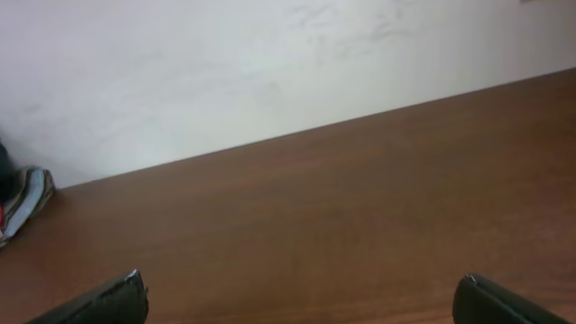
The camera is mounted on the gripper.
Looking at this photo, is point (x=262, y=265) or point (x=301, y=12) farther from where the picture was taken?
point (x=301, y=12)
Looking at this photo, is point (x=329, y=122) or point (x=415, y=289) farther from where the picture was taken?
point (x=329, y=122)
Looking at this photo, what's the depth of point (x=169, y=110)? No need to be exact.
around 63 cm
How far into the scene is point (x=385, y=103), counting from the camera? No need to be exact.
around 60 cm
